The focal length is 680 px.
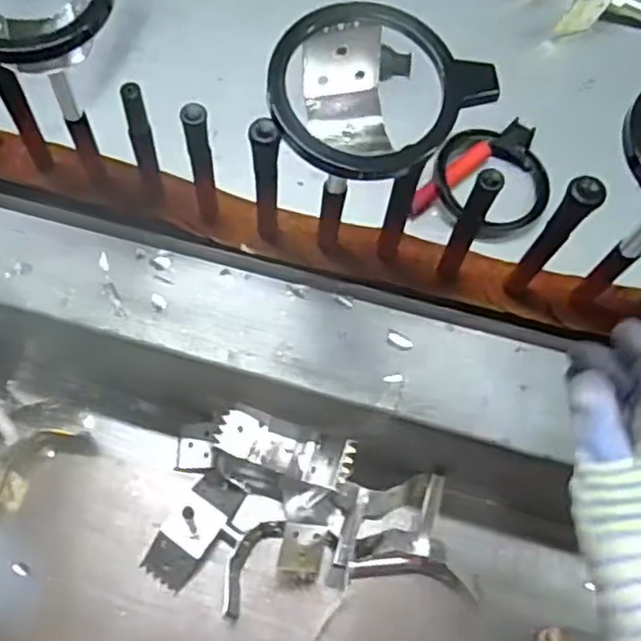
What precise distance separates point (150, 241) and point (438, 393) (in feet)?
0.901

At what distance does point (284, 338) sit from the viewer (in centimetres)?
55.6

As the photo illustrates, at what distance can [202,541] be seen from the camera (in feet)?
2.112

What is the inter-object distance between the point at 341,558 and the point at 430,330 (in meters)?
0.219

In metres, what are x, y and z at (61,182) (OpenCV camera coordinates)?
(-0.227, -0.121, 0.584)

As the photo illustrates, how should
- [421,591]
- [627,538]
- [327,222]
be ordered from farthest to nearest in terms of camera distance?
[421,591] → [327,222] → [627,538]

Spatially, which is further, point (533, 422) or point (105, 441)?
point (105, 441)

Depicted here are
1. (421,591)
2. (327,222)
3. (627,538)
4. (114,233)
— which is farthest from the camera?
(421,591)

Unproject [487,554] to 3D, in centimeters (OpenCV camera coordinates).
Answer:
(15.8, 22.1, 66.3)

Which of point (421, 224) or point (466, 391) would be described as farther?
point (421, 224)

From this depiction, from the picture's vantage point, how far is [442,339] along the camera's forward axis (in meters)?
0.561

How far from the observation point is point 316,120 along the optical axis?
0.406m

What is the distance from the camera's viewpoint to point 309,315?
0.564 metres

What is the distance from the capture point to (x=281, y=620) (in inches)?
25.34

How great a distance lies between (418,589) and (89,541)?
31.8 cm

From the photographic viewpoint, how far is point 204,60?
2.251 feet

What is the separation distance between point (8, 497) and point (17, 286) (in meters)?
0.242

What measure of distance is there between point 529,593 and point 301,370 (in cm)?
31.8

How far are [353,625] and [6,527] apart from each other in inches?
13.88

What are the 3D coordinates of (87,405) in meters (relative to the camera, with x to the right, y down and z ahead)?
(-0.244, 0.089, 0.705)

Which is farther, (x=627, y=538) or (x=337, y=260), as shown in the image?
(x=337, y=260)

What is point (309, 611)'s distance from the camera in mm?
642

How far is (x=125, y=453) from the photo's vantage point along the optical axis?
687 millimetres
